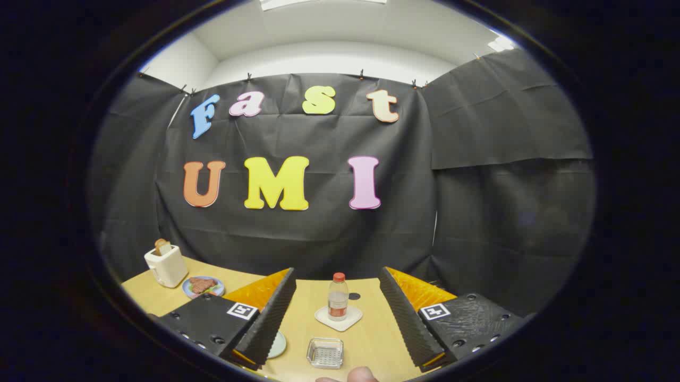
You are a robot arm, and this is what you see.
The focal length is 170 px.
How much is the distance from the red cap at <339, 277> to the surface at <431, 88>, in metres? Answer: ~1.422 metres
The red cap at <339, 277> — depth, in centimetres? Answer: The depth is 39.3 centimetres.
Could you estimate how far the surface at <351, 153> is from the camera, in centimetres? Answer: The camera is 93.2 centimetres from the surface at <351, 153>.
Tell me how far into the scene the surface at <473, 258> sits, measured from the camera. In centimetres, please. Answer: 61.9 centimetres.
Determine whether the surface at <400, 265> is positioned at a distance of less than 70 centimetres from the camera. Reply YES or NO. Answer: NO
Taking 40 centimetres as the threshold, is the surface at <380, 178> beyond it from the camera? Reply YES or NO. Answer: YES
